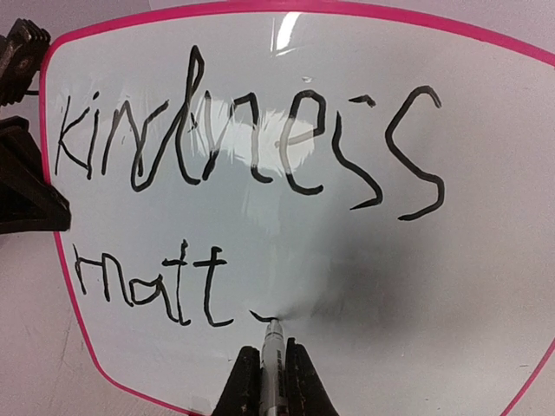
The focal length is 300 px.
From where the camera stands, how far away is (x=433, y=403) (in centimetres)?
15.3

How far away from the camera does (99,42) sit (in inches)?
4.89

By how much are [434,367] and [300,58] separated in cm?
18.1

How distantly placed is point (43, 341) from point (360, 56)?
40.9 cm

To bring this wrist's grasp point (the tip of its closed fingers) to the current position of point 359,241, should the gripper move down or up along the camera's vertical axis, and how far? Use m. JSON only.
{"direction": "up", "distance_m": 0.037}

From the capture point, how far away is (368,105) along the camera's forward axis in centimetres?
11.1

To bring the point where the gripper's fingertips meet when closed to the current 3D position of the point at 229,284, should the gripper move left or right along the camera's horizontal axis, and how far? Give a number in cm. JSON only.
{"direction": "left", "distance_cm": 2.3}

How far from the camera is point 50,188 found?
15.8 centimetres

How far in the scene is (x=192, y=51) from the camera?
0.118m

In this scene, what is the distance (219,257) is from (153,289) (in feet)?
0.175

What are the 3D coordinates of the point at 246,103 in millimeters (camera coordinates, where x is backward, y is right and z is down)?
(-121, -10, -44)

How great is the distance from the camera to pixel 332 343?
15.0cm

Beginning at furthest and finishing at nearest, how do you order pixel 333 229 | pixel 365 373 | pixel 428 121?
pixel 365 373, pixel 333 229, pixel 428 121

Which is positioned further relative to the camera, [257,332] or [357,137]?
[257,332]

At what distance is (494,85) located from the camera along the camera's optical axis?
0.310 ft

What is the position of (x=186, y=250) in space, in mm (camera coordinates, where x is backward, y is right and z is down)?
(-150, -44, 22)

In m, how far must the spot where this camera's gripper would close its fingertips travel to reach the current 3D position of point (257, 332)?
0.068

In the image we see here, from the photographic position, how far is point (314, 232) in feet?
0.434

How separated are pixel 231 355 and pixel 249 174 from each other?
11.3 cm

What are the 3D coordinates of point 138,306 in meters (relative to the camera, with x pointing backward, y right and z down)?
(-0.173, -0.085, 0.063)

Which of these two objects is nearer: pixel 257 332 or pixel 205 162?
pixel 205 162

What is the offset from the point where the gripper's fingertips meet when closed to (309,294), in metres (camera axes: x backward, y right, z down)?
(-0.049, 0.017, -0.009)

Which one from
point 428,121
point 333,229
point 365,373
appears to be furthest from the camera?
point 365,373

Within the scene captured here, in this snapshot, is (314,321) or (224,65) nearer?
(224,65)

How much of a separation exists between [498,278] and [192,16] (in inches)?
7.66

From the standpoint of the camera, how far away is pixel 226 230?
5.57 inches
